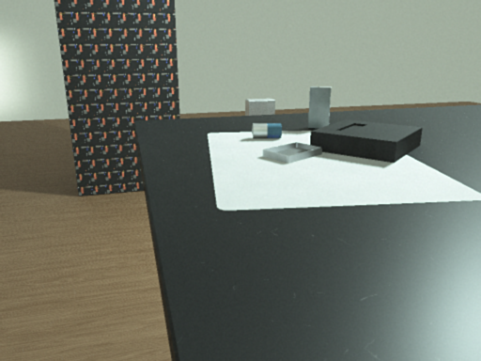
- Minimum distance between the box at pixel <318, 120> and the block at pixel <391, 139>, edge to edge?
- 7.0 cm
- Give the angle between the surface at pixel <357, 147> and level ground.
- 90 degrees
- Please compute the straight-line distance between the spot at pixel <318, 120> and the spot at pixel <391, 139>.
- 25.3 cm
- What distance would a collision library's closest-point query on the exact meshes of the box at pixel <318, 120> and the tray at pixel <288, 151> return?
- 18.0 cm
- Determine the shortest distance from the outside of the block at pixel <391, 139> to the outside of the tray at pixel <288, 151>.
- 0.5 cm
